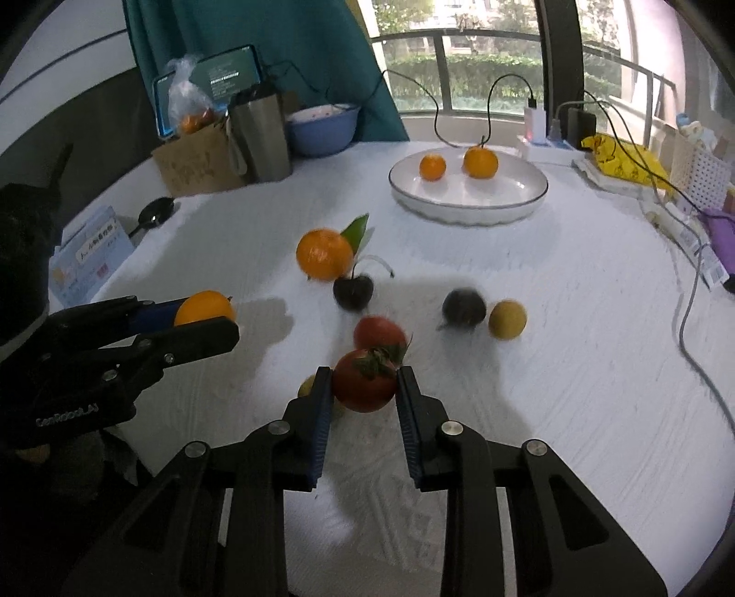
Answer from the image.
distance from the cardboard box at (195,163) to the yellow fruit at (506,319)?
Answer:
About 21.6 inches.
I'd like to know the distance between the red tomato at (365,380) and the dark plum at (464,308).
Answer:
About 3.4 inches.
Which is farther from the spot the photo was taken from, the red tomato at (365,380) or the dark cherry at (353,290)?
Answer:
The dark cherry.
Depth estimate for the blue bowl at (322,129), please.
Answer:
About 16.0 inches.
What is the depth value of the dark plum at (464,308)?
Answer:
About 6.4 inches.
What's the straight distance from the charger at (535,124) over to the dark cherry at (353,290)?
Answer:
About 15.6 inches.
